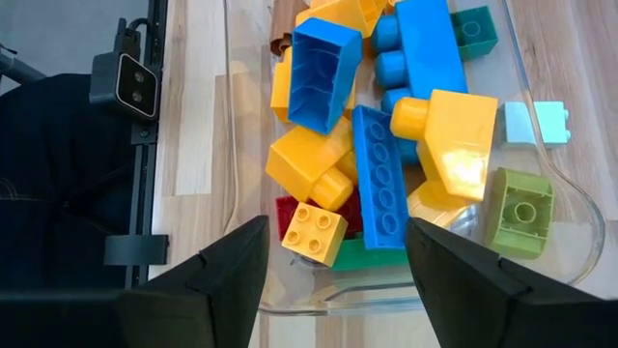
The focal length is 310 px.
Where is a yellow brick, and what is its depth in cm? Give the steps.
Position in the image: (316, 230)
Edges: (291, 222), (340, 243)
Size in the image = √((340 − 291)² + (243 − 222)²) = 53 px
Real size ≈ 3.5 cm
Depth = focal length × real size ÷ size in the image = 310 × 3.5 ÷ 53 = 20.5 cm
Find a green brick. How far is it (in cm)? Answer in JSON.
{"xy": [522, 192], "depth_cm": 21.5}
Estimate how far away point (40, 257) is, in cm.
49.2
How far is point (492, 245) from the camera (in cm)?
21.4
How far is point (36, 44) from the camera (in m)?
1.410
